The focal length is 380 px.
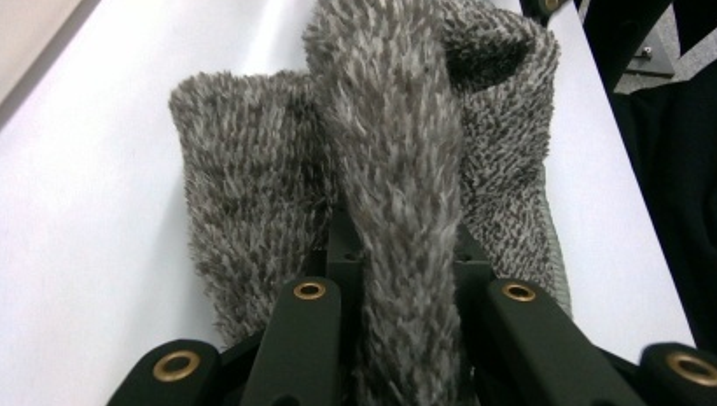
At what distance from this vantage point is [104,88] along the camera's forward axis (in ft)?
0.583

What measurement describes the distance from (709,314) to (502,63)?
0.200 meters

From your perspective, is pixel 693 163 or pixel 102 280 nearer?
pixel 102 280

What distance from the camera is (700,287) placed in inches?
8.08

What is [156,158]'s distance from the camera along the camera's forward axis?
16.1 centimetres

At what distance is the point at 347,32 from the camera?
81mm

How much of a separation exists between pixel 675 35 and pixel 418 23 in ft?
5.198

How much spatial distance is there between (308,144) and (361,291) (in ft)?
0.155

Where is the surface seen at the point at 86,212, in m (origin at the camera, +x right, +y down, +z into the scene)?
(-0.107, 0.004, 0.148)

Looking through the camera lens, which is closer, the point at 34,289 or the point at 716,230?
the point at 34,289

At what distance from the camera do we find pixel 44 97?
173 millimetres

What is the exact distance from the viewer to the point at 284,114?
0.342 feet

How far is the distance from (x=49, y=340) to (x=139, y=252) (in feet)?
0.124

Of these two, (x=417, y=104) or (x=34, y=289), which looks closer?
(x=417, y=104)

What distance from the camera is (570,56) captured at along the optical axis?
0.205 meters

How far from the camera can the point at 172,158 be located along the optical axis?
0.162m

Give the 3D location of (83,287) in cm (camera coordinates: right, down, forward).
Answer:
(-9.9, 3.0, 13.4)

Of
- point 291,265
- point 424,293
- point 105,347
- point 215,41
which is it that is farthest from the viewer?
point 215,41

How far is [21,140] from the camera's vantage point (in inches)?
6.35

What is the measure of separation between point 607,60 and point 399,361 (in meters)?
0.464

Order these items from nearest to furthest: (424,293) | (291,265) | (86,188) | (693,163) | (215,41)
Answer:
(424,293) < (291,265) < (86,188) < (215,41) < (693,163)

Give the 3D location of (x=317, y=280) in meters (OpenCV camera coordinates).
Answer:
(-0.008, 0.015, 0.075)
